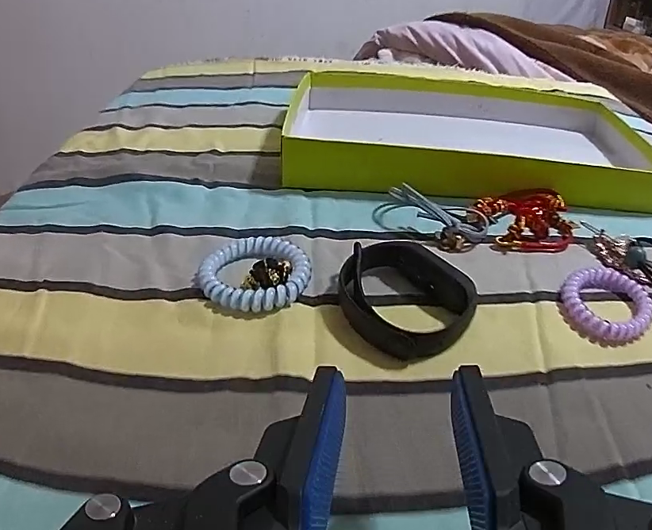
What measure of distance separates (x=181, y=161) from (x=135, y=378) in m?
0.191

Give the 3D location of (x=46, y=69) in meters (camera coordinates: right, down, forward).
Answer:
(-0.768, -0.502, 1.074)

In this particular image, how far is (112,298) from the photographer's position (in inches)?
8.73

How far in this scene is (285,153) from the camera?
0.291 m

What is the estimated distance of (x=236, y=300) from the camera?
215 mm

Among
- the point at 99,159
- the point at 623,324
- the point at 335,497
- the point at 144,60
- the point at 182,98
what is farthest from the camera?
the point at 144,60

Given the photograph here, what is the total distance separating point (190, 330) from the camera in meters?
0.208

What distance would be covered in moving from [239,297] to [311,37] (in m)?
1.389

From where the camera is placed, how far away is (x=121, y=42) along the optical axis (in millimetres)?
1141

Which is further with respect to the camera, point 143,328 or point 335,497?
point 143,328

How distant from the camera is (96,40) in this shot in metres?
1.103

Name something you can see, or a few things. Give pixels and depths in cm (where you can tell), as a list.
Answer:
- purple coil hair tie [607, 308]
- striped cloth [90, 397]: 17.5 cm
- red knotted ornament [523, 218]: 26.5 cm
- light-blue coil hair tie [264, 303]
- blue cord tie [427, 208]
- black wristband [408, 308]: 22.1 cm

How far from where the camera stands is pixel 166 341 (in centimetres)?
20.2

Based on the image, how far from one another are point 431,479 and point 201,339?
11.1 centimetres

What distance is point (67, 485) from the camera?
0.143m

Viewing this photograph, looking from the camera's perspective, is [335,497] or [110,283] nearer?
[335,497]

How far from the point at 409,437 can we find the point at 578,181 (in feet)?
0.704

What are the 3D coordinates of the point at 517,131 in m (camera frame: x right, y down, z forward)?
(0.166, -0.118, 0.393)
